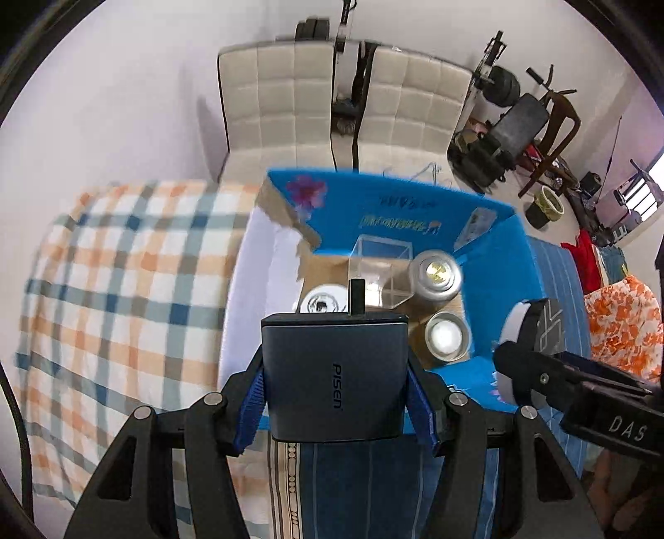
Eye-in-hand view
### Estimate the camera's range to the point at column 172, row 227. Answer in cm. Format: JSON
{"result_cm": 33.6}

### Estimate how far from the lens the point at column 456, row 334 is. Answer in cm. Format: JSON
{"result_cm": 27.0}

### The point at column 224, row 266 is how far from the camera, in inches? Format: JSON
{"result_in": 12.5}

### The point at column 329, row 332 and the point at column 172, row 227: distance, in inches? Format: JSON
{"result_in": 14.5}

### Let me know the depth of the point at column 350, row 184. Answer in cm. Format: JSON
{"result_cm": 27.7}

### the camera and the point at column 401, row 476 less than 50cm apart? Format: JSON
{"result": true}

